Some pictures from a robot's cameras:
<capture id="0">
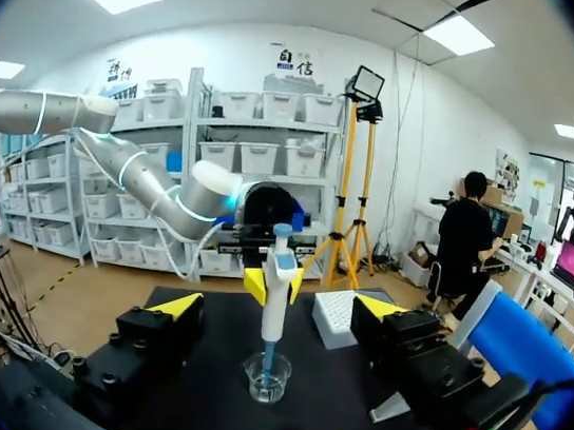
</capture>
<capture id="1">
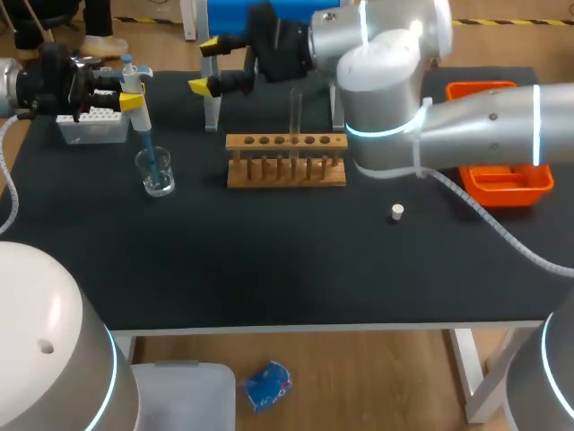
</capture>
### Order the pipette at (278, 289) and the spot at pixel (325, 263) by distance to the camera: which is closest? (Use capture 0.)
The pipette at (278, 289) is nearer.

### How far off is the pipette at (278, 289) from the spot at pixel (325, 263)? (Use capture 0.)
Looks like 1.85 metres.

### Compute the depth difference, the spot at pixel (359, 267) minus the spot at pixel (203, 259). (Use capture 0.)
Looks like 0.59 metres.

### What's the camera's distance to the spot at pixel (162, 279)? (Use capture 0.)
1.72 metres or so.

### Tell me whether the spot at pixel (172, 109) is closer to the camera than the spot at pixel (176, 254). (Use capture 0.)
yes

